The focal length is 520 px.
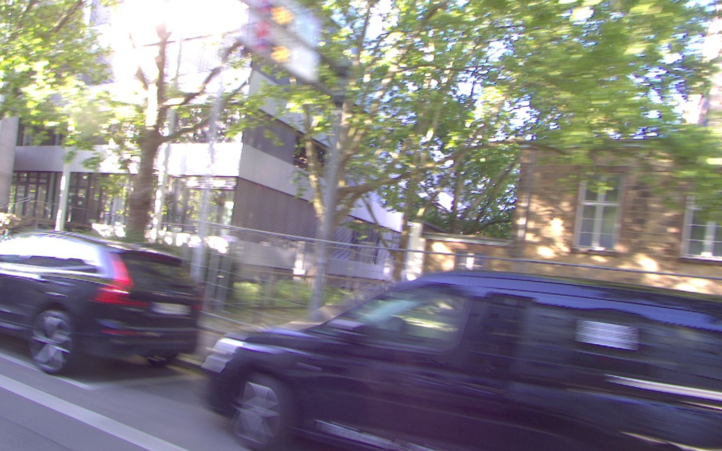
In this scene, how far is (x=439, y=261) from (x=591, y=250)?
6147mm

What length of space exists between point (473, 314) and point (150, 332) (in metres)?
3.83

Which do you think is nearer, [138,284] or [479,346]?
[479,346]

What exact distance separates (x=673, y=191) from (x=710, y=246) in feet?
7.35

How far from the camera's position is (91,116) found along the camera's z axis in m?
14.1

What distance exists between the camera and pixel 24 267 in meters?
6.33

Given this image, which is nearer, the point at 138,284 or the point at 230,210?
the point at 138,284

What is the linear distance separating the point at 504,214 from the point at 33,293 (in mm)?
32544

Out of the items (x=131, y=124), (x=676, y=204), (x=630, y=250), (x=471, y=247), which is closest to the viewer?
(x=131, y=124)

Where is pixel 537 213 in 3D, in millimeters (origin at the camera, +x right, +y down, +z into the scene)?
(7297, -441, 22555)

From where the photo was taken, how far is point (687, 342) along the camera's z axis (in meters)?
3.56

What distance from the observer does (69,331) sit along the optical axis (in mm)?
5525

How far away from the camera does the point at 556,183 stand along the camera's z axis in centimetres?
2245

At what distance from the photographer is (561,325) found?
3.71 meters

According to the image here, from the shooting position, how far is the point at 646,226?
820 inches

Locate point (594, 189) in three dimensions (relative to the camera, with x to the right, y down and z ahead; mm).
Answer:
(8234, -1162, 19449)

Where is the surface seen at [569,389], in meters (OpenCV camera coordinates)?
(1.44, 1.09, 3.67)

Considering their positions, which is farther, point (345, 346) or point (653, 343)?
point (345, 346)

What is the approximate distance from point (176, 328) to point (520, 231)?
1882 cm

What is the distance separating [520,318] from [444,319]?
54 centimetres

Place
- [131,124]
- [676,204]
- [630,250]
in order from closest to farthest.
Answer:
[131,124] < [676,204] < [630,250]

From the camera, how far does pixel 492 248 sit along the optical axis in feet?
76.0

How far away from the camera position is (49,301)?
575cm
